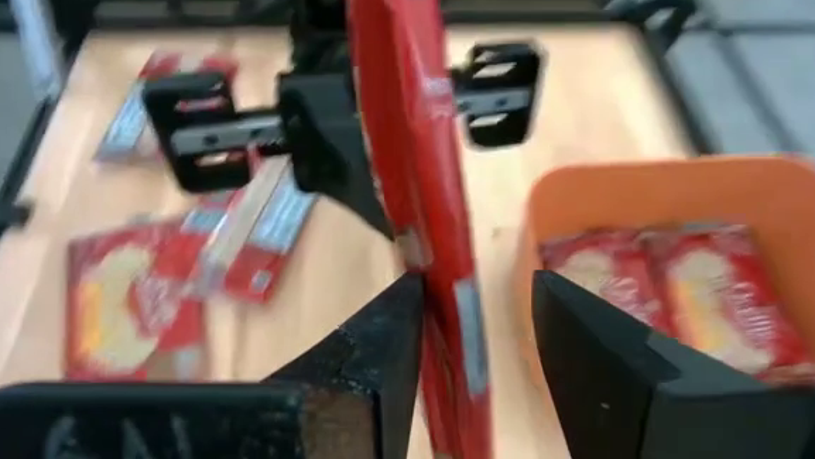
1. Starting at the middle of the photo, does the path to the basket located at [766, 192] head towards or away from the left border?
Away from
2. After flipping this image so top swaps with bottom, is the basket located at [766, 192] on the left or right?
Right
